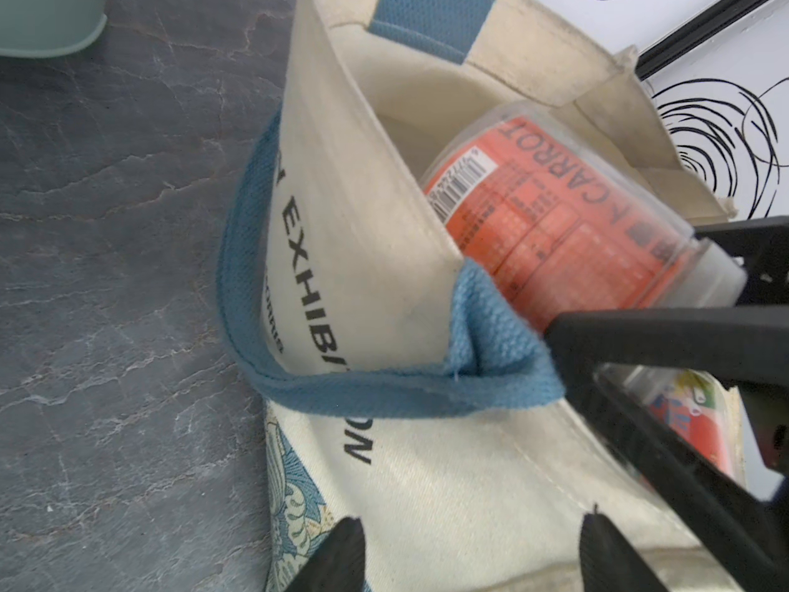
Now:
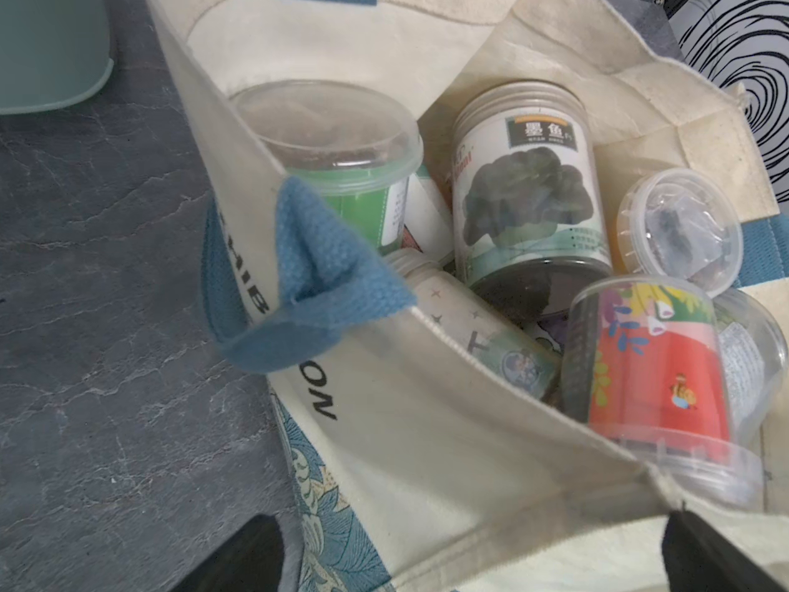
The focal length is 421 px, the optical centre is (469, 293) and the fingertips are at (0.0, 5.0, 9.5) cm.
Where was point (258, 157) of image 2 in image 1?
[426, 225]
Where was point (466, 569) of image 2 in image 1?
out of view
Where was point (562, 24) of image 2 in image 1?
[614, 121]
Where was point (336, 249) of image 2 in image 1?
[514, 340]
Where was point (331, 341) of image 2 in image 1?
[465, 413]
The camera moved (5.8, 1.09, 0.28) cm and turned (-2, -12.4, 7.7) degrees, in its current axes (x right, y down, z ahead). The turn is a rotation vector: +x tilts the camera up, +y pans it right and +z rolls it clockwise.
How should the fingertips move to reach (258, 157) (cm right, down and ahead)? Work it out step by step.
Same point in image 1: (426, 225)
Lens distortion: small
Corrected for the turn = (426, 225) rotated by (2, 12.4, -7.7) degrees = (507, 210)
Disparity in x = 507 - 258 = 249 px
Pixels from centre = 507 - 469 = 38 px
Depth = (focal length * move right - pixels from centre * move ahead) / disparity = (421 * 5.8 - 38 * 0.28) / 249 = (2441.8 - 10.64) / 249 = 2431.16 / 249 = 9.8 cm
Right of the camera ≈ -4.9 cm
Down from the camera ≈ -3.0 cm
Offset = (right, down, depth) - fingertips = (-4.9, -3.0, 9.8) - (0.0, 5.0, 9.5) = (-4.9, -8.0, 0.3) cm
Would the fingertips close on that exact spot? no
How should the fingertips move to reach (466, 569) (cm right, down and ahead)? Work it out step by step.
Same point in image 1: out of view, so can't triangulate
Estimated depth ≈ 14.8 cm
Right of the camera ≈ -0.1 cm
Down from the camera ≈ 9.1 cm
Offset = (right, down, depth) - fingertips = (-0.1, 9.1, 14.8) - (0.0, 5.0, 9.5) = (-0.1, 4.1, 5.3) cm
Would the fingertips close on that exact spot? no
